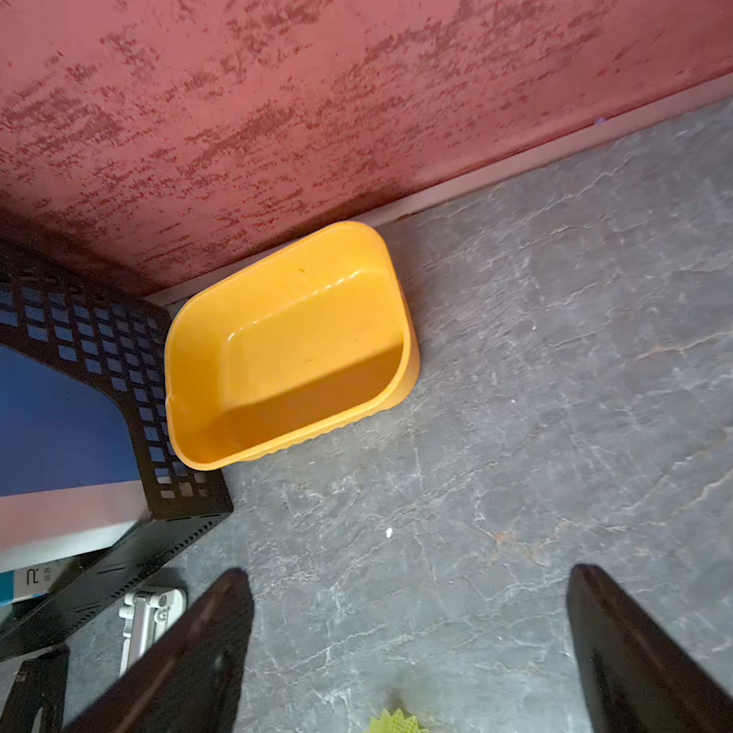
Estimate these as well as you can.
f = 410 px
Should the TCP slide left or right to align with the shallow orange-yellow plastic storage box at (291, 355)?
left
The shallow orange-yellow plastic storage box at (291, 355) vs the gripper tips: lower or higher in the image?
higher
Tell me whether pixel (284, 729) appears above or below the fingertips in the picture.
below
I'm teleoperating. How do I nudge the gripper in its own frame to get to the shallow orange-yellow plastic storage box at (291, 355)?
126 mm left, 102 mm down and 325 mm forward
